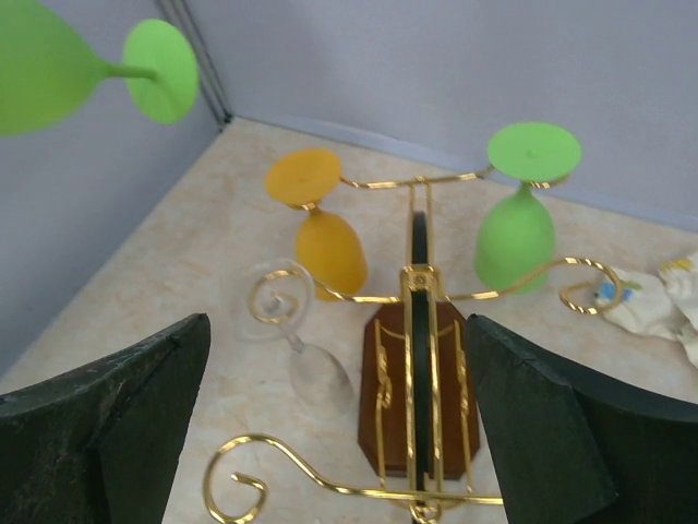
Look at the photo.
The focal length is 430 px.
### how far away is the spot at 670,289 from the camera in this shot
Approximately 501 millimeters.

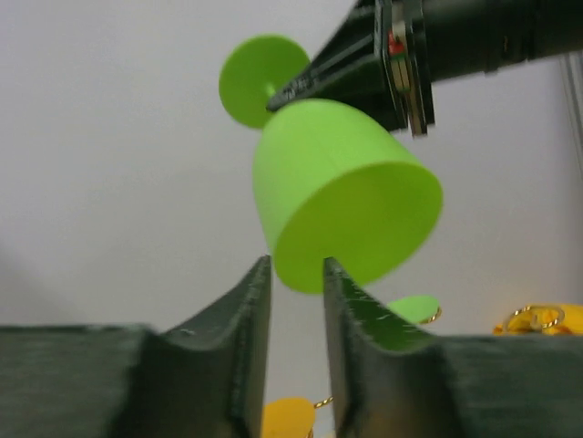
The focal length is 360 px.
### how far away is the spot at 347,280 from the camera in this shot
Approximately 115 millimeters.

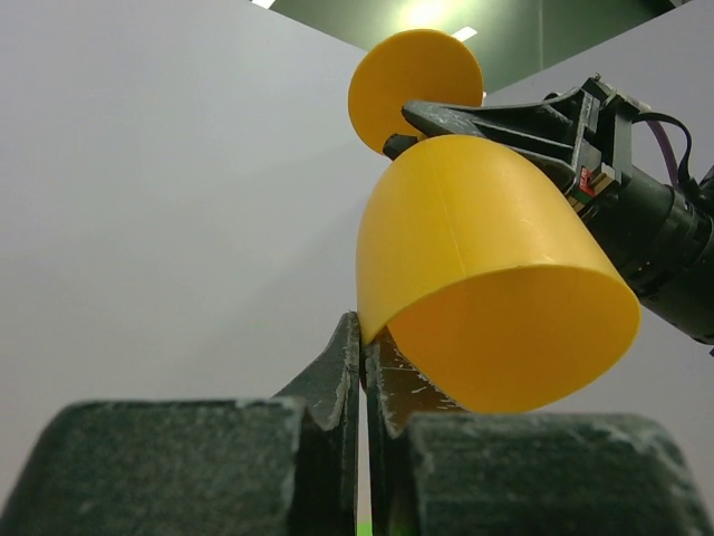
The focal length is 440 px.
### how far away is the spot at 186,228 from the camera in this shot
Approximately 614 millimeters.

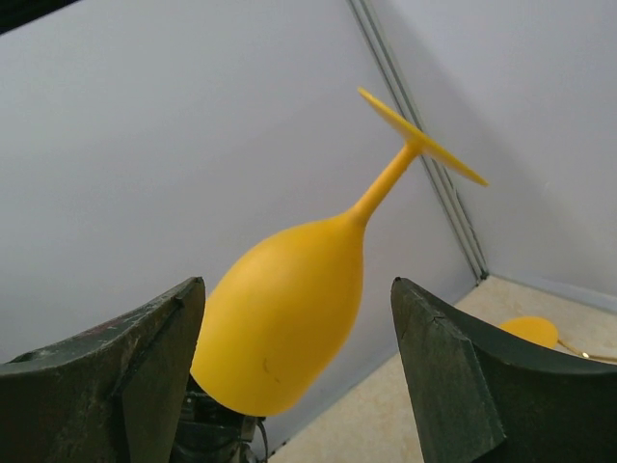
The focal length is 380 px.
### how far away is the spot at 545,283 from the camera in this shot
Approximately 824 millimeters.

